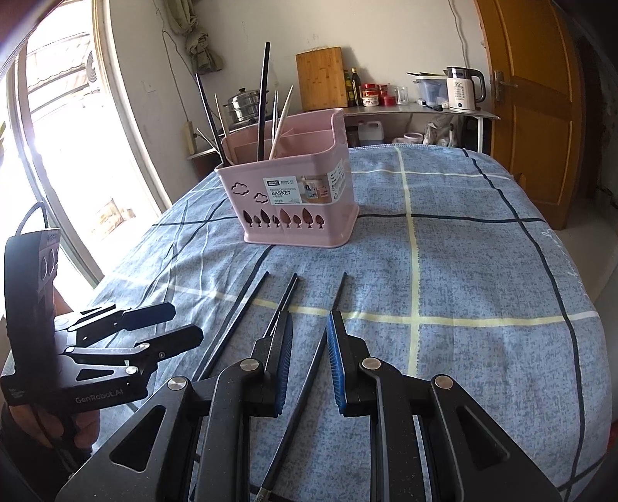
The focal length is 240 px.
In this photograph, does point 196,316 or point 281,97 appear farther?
point 281,97

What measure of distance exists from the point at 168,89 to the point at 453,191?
1647mm

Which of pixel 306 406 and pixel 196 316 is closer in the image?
pixel 306 406

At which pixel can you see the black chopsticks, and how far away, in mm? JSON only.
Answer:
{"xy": [309, 371], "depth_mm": 161}

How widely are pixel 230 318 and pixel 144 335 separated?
118 millimetres

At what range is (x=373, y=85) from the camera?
113.7 centimetres

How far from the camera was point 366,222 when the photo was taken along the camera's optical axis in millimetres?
286

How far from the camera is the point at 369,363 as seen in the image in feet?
0.26

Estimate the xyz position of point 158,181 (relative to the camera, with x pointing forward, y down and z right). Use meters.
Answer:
(1.183, -0.474, -0.904)

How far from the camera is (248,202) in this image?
0.27 m

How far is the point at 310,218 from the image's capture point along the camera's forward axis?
0.850ft

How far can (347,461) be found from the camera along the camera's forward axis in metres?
0.10

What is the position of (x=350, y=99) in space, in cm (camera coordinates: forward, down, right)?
(123.5, -101.1, 27.4)

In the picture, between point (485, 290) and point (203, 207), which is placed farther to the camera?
point (203, 207)

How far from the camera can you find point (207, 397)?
2.42 inches

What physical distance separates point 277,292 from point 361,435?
152 millimetres

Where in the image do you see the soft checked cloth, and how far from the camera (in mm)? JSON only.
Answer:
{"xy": [483, 270], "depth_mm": 180}

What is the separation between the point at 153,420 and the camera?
4.7 centimetres

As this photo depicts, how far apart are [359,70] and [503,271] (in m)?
1.54
